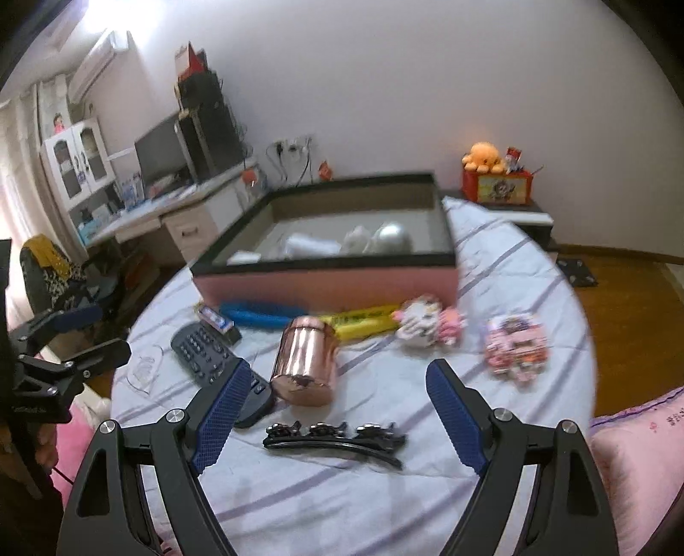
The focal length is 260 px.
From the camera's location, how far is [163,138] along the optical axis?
1.112m

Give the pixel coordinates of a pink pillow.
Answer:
[641, 449]

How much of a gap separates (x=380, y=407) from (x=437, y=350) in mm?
62

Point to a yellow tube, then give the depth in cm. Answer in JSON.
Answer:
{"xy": [364, 323], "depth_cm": 21.2}

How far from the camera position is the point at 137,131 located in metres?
1.234

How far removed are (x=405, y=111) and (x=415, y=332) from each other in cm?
124.1

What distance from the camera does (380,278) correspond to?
8.35 inches

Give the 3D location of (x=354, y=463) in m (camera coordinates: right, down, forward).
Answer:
(0.011, 0.103, 0.136)

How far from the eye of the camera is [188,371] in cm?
22.0

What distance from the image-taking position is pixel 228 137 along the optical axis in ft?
3.616

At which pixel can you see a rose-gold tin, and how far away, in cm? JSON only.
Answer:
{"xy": [306, 364], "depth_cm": 16.5}

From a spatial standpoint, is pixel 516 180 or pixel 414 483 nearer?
pixel 414 483

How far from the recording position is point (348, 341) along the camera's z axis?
216 mm

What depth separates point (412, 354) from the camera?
0.190 m

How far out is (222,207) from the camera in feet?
3.529

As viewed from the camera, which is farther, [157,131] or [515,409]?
[157,131]

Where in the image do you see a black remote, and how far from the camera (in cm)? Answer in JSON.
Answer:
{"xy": [214, 359], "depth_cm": 21.3}

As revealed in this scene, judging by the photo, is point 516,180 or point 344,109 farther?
point 344,109

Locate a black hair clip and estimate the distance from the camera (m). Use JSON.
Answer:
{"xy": [338, 441], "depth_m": 0.142}

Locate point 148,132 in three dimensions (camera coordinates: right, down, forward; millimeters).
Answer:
(-1174, -999, 1091)

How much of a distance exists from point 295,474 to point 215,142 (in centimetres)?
134.8

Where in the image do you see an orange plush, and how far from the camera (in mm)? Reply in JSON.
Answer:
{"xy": [483, 156], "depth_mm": 891}

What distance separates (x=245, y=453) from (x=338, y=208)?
14.45 inches
